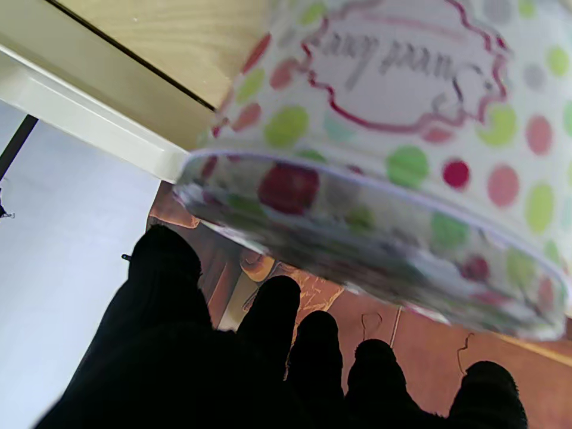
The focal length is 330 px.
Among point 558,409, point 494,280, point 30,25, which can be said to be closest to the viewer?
point 494,280

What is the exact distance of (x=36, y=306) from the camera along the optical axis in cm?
98.3

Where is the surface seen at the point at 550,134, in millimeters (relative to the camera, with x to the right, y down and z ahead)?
(60, -18, 74)

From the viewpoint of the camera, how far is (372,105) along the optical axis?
0.232 ft

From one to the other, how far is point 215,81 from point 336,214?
15.9 centimetres

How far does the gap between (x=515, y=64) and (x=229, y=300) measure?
92.6 cm

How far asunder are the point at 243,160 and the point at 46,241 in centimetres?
113.9

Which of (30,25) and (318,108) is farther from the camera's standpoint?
(30,25)

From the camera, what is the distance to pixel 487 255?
6.5 centimetres

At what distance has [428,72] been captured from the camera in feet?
0.23

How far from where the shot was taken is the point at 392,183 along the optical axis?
6.5 centimetres

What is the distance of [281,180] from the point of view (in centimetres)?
6.9

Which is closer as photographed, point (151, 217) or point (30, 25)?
point (30, 25)

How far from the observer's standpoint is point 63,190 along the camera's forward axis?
0.96 metres

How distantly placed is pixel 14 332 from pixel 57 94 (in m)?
0.94

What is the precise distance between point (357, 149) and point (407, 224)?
18 millimetres

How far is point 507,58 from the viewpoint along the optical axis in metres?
0.07

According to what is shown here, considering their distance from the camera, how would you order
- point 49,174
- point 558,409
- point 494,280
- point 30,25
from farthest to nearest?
point 49,174 > point 558,409 > point 30,25 > point 494,280

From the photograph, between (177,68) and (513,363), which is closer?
(177,68)

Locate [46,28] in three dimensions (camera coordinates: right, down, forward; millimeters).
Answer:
(-128, -99, 170)

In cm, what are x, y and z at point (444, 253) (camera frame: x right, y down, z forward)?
(3.1, 0.8, 6.3)

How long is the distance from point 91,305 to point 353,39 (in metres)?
1.27

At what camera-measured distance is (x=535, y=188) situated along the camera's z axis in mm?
71
